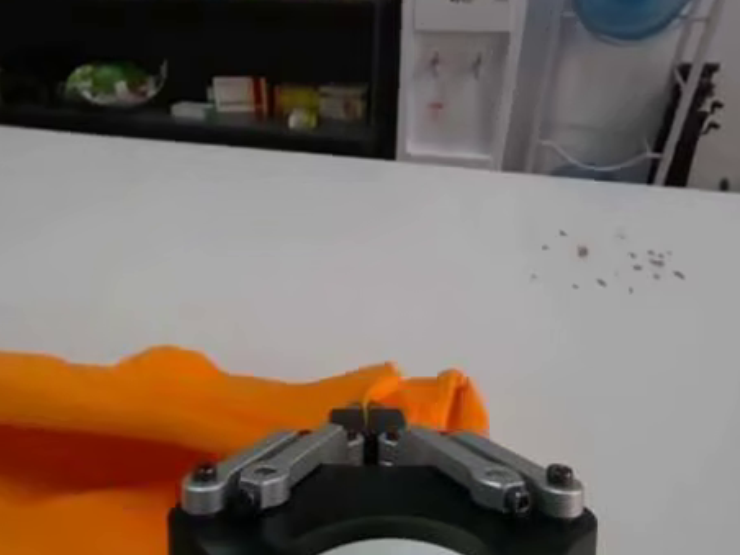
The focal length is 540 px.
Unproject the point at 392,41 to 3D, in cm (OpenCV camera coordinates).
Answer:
(6.6, -73.4, 168.7)

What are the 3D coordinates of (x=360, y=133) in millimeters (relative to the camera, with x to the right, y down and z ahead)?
(-31, -447, 1676)

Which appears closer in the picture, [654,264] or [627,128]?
[654,264]

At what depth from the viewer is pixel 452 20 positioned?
132.0cm

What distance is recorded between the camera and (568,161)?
1674 mm

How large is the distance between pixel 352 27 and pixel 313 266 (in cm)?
148.3

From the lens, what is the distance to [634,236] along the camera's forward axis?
0.472 m

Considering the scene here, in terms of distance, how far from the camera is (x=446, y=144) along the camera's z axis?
153.2cm

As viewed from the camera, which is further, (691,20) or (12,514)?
(691,20)

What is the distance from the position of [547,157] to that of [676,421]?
4.892ft

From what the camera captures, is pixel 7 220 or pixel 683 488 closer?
pixel 683 488

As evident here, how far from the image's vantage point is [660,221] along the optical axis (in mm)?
495

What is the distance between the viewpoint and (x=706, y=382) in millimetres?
329

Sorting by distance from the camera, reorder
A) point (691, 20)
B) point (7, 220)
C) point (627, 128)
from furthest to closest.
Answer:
point (627, 128)
point (691, 20)
point (7, 220)

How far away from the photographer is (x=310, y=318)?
37.3cm

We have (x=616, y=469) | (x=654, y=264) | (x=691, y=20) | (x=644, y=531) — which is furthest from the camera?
(x=691, y=20)

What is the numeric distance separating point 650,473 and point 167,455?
245mm

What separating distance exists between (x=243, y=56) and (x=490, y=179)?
1.512 m

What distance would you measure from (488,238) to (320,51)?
1.489 m

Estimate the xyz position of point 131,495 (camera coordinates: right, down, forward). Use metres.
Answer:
(-0.120, 0.109, 0.259)

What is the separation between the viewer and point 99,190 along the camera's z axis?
54.1 cm

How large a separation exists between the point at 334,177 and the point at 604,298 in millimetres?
297

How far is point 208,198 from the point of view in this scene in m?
0.528
